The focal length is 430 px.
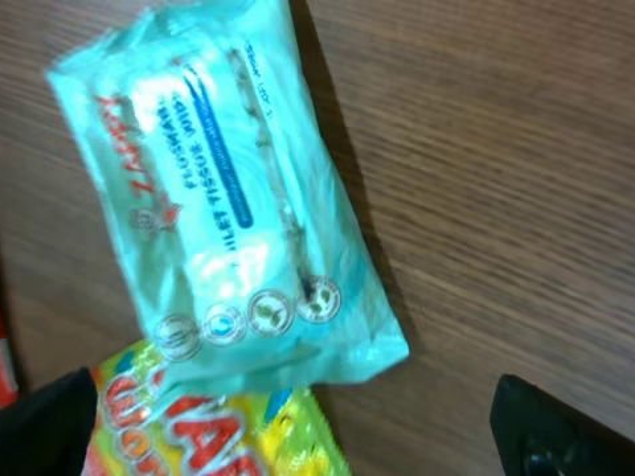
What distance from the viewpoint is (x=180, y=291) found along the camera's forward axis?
0.134 metres

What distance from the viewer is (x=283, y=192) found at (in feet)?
0.420

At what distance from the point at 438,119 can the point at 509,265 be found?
0.051 m

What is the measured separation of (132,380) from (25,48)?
13.5 cm

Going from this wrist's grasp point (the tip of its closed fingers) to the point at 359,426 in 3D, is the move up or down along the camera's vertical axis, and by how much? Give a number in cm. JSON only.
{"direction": "down", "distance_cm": 3.5}

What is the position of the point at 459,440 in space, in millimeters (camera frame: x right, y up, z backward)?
(50, -71, -153)

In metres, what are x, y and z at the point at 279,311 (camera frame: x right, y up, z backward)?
(-0.012, -0.022, -0.131)

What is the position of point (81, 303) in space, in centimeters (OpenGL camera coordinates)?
(-9.9, -2.8, -17.5)

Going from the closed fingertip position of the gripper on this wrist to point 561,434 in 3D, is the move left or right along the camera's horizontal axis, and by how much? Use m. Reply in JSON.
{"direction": "right", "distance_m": 0.046}

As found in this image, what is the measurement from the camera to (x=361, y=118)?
0.141 metres

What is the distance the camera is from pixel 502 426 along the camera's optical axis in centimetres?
9.3

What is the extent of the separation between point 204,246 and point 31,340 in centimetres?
11.3

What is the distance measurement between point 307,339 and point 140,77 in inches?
3.70

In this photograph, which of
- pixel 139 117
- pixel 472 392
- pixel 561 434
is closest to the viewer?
pixel 561 434

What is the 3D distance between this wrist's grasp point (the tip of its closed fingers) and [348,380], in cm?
4.7

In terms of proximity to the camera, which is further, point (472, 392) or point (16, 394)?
point (16, 394)

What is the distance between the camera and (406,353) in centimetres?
13.9

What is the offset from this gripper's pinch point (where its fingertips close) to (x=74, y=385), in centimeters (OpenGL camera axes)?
(-4.4, 0.4, 1.0)

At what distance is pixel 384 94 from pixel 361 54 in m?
0.015

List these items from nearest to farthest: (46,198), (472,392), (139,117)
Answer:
(139,117)
(472,392)
(46,198)

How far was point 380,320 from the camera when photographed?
0.448 ft

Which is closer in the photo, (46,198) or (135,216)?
(135,216)

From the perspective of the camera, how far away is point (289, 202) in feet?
0.421

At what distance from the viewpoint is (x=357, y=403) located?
0.518 ft

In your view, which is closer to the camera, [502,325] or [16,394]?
[502,325]

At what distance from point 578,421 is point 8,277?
209mm

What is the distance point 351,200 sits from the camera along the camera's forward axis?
0.146m
